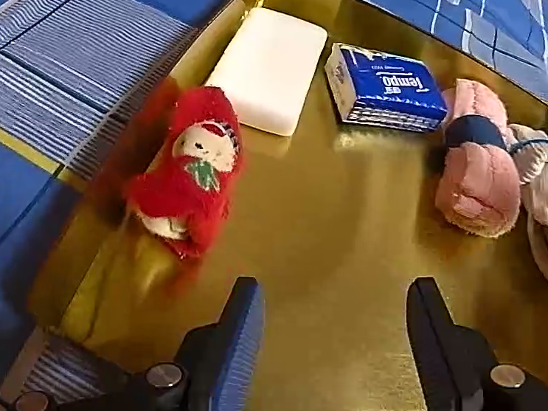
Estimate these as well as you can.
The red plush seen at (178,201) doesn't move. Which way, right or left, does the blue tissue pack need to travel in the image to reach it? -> left
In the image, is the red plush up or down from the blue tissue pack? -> down
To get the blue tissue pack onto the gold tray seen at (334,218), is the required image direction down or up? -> down
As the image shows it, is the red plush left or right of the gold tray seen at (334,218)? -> left
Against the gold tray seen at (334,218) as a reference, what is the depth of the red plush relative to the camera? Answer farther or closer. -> closer
